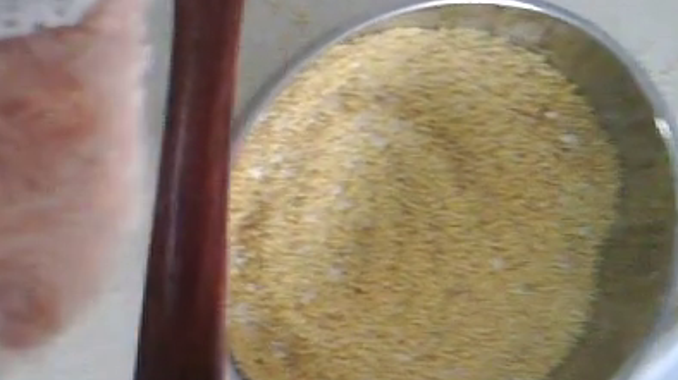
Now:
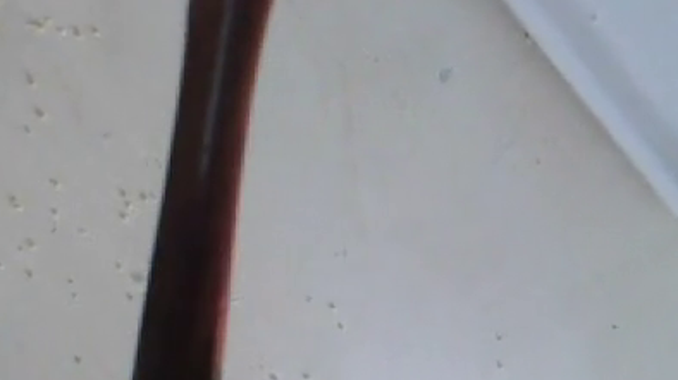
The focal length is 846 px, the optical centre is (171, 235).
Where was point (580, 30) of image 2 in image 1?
out of view
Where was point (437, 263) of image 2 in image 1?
out of view
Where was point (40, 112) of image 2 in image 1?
out of view
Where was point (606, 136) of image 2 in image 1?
out of view
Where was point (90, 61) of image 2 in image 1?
out of view
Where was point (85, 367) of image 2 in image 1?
out of view
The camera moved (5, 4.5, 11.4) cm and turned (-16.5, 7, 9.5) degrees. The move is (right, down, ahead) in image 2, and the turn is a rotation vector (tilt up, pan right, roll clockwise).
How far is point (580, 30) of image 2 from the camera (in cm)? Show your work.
In image 1: out of view, so can't triangulate
Depth by eye ≈ 26.1 cm
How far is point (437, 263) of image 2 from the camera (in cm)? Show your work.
In image 1: out of view, so can't triangulate
Depth by eye ≈ 28.7 cm
